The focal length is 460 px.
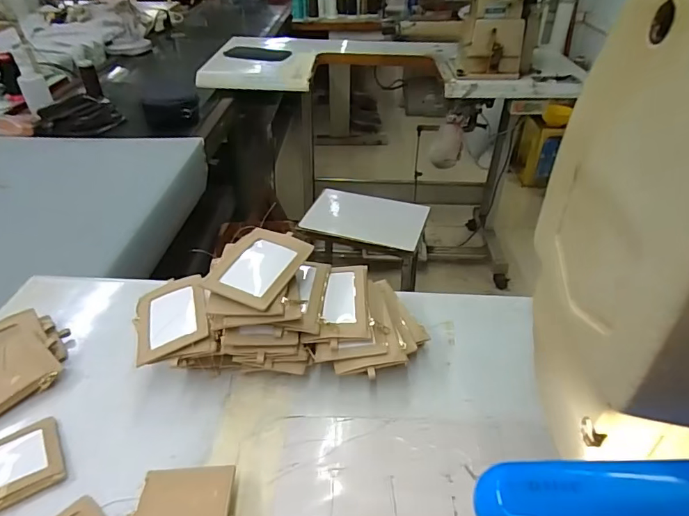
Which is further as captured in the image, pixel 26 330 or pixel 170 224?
pixel 170 224

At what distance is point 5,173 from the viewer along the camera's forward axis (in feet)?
3.437

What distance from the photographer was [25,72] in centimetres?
119.6

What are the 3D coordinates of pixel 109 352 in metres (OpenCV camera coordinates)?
(-0.268, 0.108, 0.522)

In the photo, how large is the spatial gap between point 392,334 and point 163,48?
6.620 feet

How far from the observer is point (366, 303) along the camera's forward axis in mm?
502

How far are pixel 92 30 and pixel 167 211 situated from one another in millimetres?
1247

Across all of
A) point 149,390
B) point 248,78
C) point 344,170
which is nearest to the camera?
point 149,390

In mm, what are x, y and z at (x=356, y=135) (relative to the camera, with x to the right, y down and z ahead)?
(68, -681, 2552)

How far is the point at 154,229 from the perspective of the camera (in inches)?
33.27

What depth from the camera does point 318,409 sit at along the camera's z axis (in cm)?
46.7

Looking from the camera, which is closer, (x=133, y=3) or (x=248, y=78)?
(x=248, y=78)

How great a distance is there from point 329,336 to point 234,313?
9.7 centimetres

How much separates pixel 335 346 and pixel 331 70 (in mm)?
2158

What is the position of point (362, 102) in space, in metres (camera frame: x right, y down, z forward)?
(0.110, -0.960, 2.825)

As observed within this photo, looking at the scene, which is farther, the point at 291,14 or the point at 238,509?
the point at 291,14

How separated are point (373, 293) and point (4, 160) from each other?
1001 millimetres

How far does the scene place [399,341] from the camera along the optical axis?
0.484 metres

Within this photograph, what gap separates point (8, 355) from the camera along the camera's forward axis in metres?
0.485

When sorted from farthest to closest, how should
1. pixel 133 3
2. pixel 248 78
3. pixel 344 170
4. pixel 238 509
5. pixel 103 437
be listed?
pixel 344 170
pixel 133 3
pixel 248 78
pixel 103 437
pixel 238 509

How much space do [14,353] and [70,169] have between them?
801 millimetres

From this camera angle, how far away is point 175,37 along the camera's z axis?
2.048 meters

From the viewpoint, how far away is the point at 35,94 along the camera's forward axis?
4.028 feet
